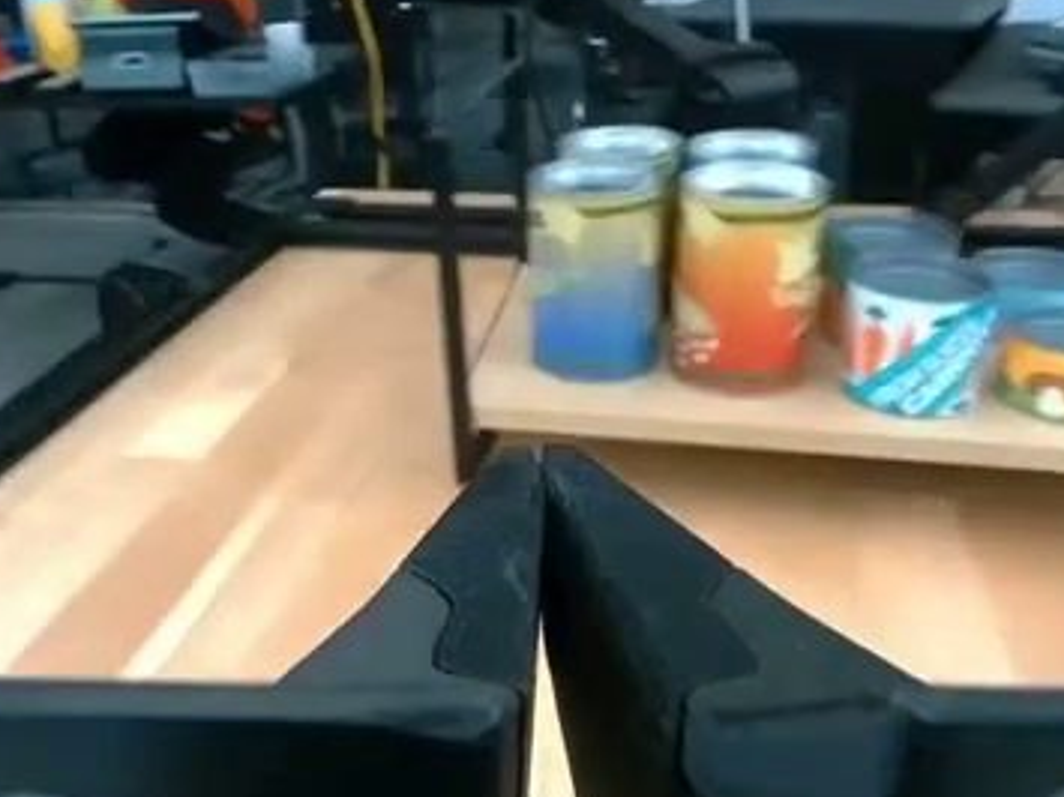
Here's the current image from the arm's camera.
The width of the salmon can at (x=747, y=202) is 7 centimetres.
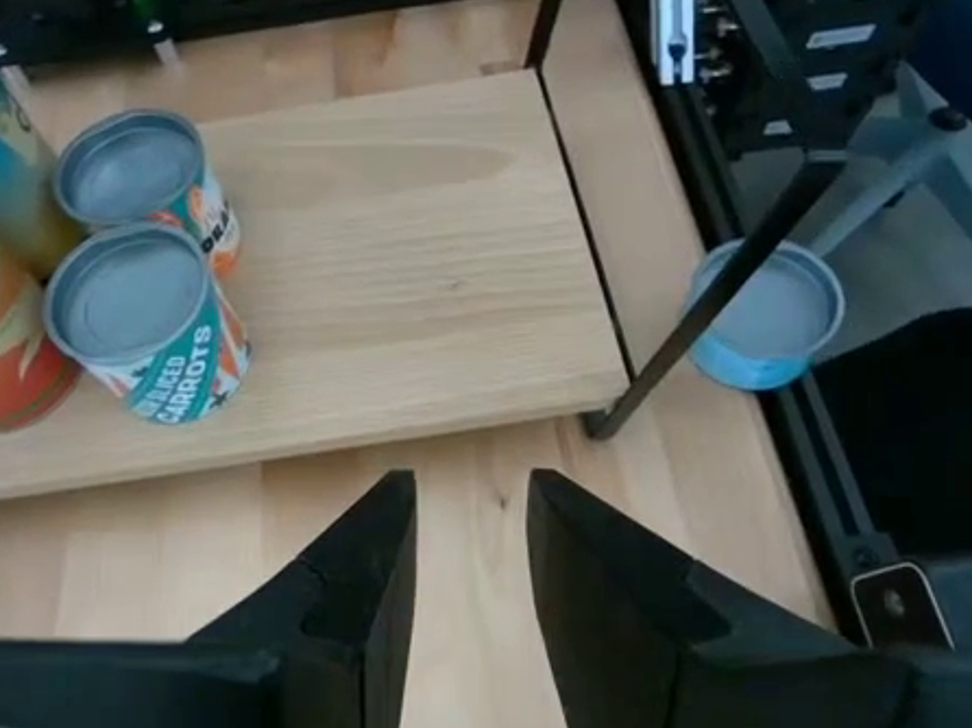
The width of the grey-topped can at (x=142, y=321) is 6 centimetres.
